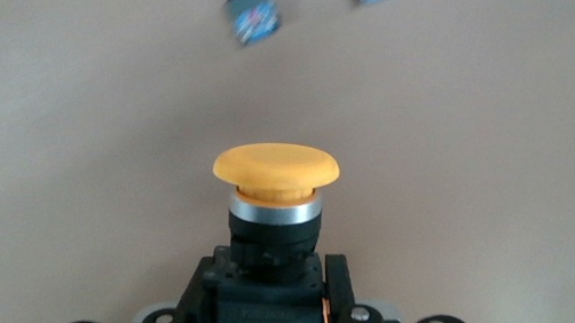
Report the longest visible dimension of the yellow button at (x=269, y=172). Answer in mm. 41 millimetres
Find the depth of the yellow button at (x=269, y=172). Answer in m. 0.139 metres
